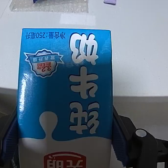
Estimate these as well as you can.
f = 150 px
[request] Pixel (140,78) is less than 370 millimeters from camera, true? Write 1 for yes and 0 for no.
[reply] 1
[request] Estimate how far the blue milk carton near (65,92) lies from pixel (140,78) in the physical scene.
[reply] 174 millimeters
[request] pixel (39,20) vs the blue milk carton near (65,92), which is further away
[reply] pixel (39,20)
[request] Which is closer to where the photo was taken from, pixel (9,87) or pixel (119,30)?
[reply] pixel (9,87)
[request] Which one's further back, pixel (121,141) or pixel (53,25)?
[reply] pixel (53,25)
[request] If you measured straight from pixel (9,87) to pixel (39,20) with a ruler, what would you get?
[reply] 144 millimeters
